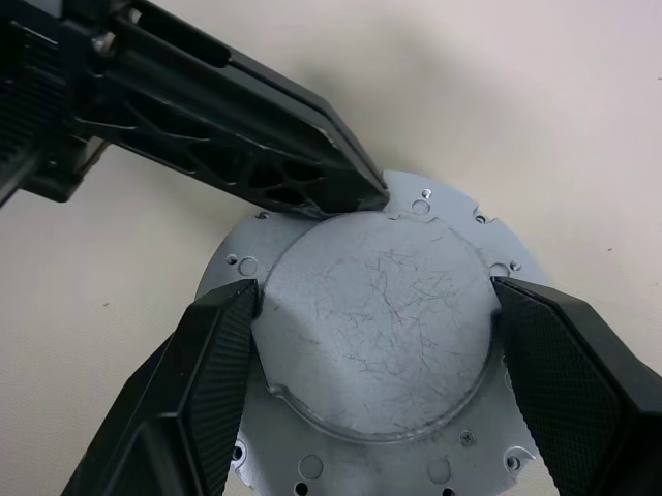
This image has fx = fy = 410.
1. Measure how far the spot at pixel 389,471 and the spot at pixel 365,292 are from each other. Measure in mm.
Approx. 38 millimeters
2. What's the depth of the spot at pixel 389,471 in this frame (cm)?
Approx. 8.3 centimeters
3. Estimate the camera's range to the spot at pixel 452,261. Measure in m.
Approx. 0.099 meters
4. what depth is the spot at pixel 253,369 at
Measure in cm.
Approx. 9.3 centimeters
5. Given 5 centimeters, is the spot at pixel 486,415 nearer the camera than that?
No
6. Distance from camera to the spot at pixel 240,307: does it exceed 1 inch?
Yes
